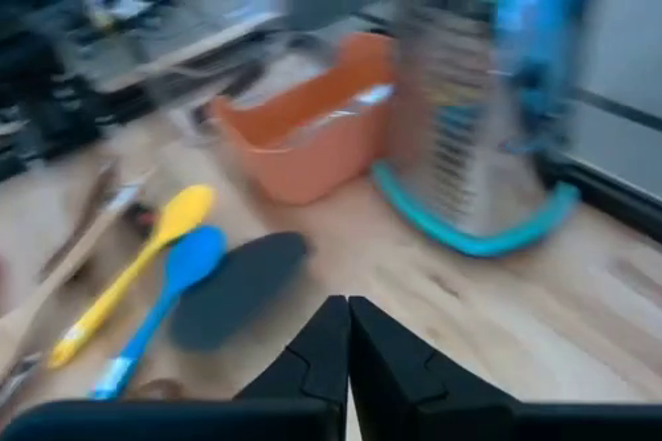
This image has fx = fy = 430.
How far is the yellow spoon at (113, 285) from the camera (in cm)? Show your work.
Physical size ~ 19.4 cm
Edge pixels: (53, 348), (208, 187)
Size in the image = sqrt((208 - 53)**2 + (348 - 187)**2) = 223 px
Distance from the camera = focal length * physical size / size in the image = 430 * 19.4 / 223 = 37.4 cm
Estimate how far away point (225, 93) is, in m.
0.536
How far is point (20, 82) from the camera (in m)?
0.529
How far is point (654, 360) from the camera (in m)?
0.269
